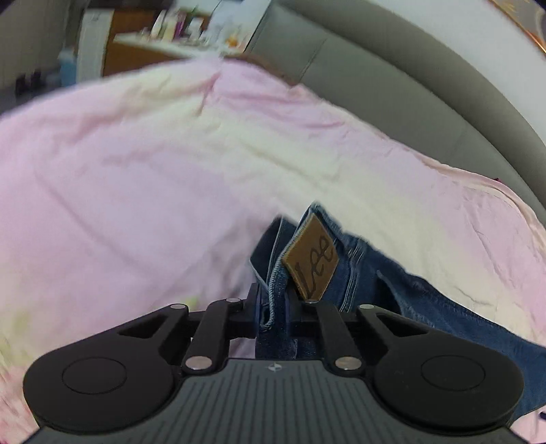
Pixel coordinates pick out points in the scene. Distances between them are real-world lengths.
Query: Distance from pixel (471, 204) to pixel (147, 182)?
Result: It comes to 78.7 cm.
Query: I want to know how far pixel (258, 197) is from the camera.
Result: Estimated at 31.7 cm.
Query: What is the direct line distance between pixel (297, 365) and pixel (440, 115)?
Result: Somewhere around 115.7 cm.
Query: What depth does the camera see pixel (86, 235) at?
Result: Close to 19.7 cm.
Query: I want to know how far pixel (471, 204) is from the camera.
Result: About 58.6 cm from the camera.
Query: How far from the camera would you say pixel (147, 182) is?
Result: Looks like 26.3 cm.
